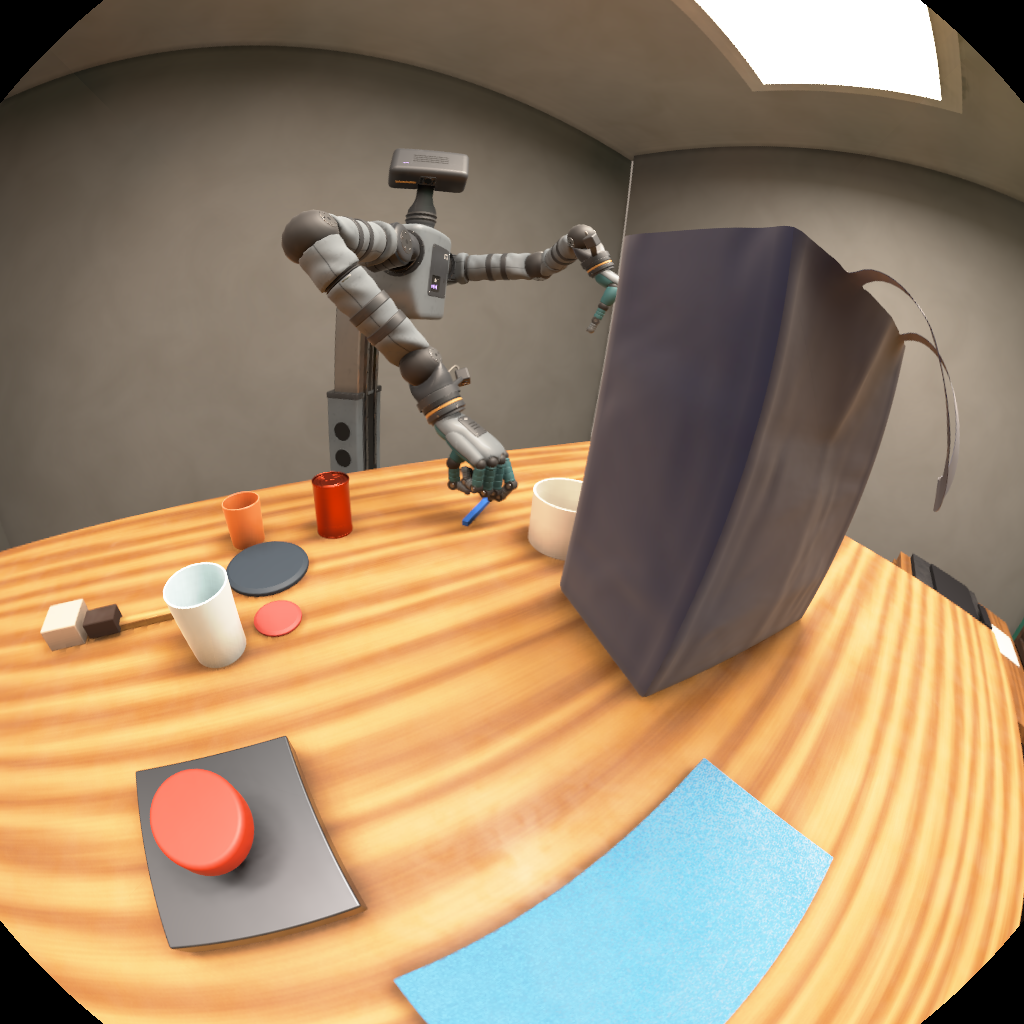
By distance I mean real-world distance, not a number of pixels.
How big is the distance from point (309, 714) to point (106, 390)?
1995mm

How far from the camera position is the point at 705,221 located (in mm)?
1817

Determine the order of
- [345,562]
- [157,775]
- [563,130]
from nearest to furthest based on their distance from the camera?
1. [157,775]
2. [345,562]
3. [563,130]

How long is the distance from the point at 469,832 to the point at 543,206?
2.780 metres

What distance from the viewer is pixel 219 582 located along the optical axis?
0.306 m

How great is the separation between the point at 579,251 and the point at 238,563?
80.8 cm

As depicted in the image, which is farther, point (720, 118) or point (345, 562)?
point (720, 118)

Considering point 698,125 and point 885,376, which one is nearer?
point 885,376

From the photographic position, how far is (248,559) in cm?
42.4

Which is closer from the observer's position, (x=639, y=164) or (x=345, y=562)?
(x=345, y=562)

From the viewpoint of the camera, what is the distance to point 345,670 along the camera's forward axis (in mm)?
324

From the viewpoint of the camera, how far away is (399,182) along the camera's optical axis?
25.19 inches

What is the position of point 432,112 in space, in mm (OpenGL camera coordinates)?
(-423, 2128, -1298)

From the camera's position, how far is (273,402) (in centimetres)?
165.1

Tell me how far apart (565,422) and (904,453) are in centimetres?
231.6

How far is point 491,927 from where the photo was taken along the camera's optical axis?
146 mm

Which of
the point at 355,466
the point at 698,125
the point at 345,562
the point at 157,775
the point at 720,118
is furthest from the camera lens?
the point at 698,125

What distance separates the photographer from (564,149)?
1.802 m

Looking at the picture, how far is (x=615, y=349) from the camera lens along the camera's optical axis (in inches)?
13.22

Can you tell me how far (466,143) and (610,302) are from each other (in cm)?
186.1

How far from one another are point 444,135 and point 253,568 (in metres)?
2.323

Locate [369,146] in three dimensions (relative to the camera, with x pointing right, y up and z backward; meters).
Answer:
(-0.703, 1.804, -1.261)

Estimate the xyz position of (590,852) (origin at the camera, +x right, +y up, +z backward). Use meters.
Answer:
(0.055, -0.238, -0.200)
